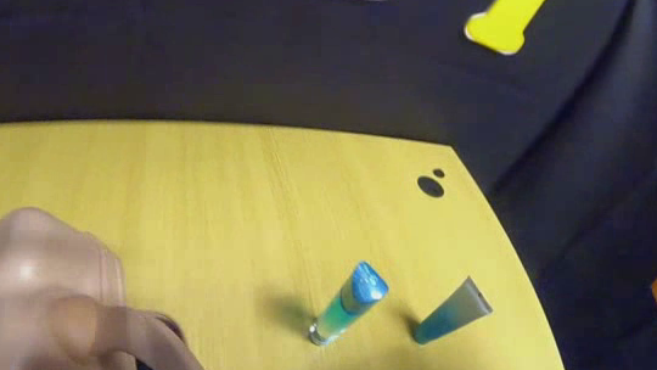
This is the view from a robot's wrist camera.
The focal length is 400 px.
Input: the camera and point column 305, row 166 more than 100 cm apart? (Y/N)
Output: N
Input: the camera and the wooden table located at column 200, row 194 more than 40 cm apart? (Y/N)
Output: Y
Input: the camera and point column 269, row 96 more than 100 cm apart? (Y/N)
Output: N
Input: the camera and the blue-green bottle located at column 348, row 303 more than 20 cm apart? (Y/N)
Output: Y
